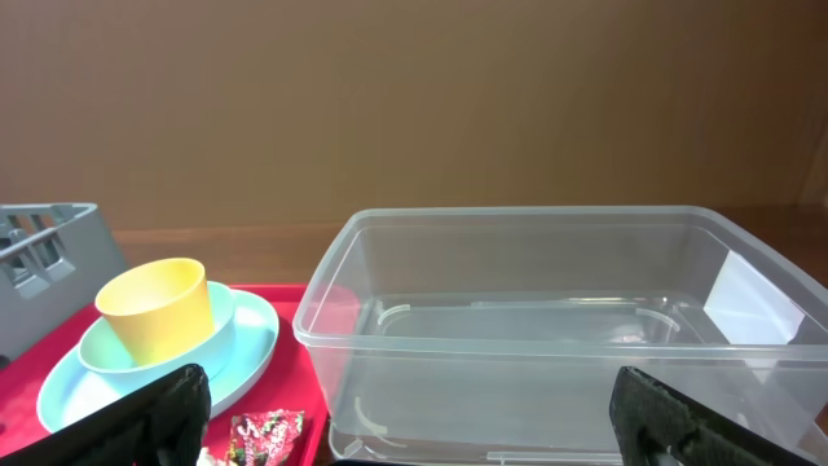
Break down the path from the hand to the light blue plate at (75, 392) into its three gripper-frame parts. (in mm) 271 millimeters left, 186 millimeters down, 177 millimeters forward
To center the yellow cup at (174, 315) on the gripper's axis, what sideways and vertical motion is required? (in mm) 170 millimeters left, 108 millimeters down
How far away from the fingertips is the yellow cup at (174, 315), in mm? Roughly 266 millimeters
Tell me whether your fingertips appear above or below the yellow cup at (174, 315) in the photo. Below
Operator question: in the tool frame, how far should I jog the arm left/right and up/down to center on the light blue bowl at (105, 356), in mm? 234 millimeters left, 147 millimeters down
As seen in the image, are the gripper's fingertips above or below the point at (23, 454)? Above
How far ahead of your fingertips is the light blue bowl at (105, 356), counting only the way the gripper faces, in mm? Roughly 175 millimeters
